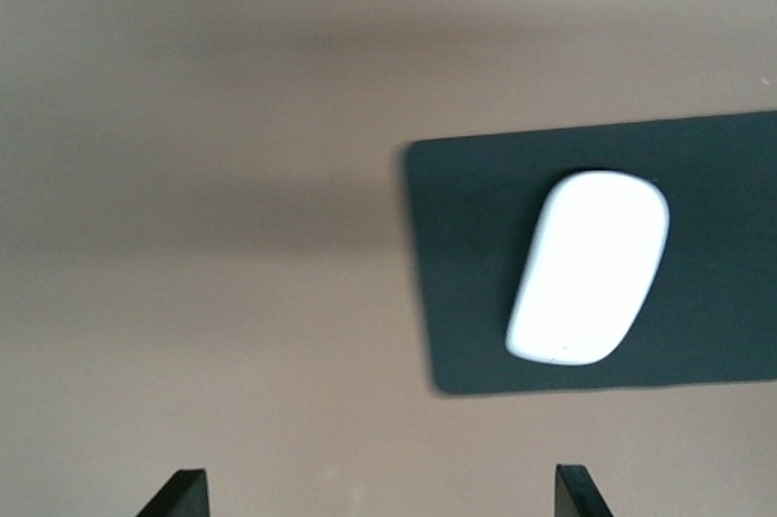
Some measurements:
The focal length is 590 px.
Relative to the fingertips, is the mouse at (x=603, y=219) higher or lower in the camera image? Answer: higher
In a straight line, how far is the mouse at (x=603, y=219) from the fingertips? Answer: approx 165 mm
